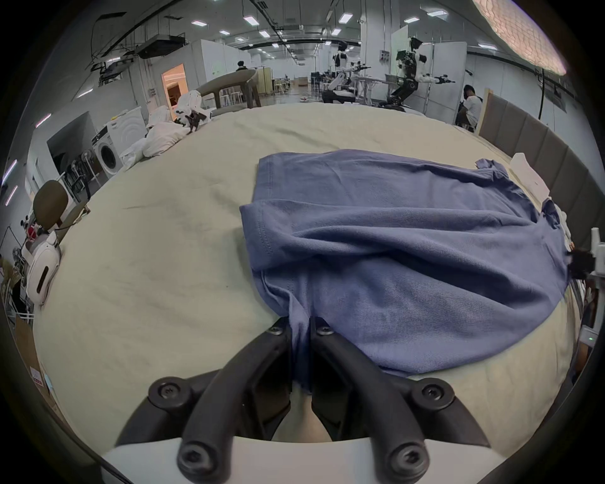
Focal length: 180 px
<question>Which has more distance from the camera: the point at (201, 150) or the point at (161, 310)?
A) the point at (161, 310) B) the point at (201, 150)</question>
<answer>B)</answer>
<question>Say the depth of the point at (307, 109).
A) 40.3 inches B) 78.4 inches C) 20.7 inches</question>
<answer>C)</answer>
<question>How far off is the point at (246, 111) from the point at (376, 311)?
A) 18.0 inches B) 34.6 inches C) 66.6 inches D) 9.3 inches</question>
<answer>B)</answer>
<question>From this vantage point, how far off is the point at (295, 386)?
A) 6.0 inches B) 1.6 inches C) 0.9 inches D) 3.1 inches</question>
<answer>D)</answer>
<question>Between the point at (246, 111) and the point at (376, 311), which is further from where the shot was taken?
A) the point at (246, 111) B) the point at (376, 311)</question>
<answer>A)</answer>
